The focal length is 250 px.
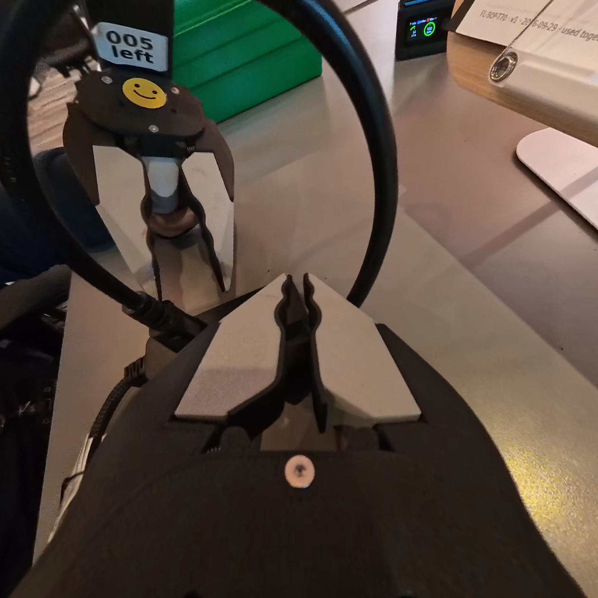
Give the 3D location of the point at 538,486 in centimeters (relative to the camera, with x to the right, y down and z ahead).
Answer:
(11.4, 8.9, 11.9)

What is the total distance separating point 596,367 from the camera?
0.448ft

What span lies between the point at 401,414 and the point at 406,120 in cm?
33.3

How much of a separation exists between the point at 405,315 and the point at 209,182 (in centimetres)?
16.5

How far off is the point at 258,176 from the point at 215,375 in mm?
279

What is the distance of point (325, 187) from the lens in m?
0.259

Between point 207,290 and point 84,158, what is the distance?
11.8 cm

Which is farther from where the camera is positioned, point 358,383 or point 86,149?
point 86,149

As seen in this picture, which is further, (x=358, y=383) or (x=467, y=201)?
(x=467, y=201)

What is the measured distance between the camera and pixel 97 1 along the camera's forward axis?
5.07 inches

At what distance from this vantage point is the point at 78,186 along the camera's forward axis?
0.817 ft

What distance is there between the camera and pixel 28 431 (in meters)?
0.260

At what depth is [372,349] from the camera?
84 millimetres

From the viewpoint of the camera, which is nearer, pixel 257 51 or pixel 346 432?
pixel 346 432

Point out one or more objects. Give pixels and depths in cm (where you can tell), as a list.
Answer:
- green bin [249, 58]: 33.7 cm
- braided cable [110, 411]
- plug [162, 317]: 14.0 cm

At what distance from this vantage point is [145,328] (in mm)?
223

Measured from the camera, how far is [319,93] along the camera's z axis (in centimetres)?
36.2

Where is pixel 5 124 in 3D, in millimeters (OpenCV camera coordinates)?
(-72, -43, 62)
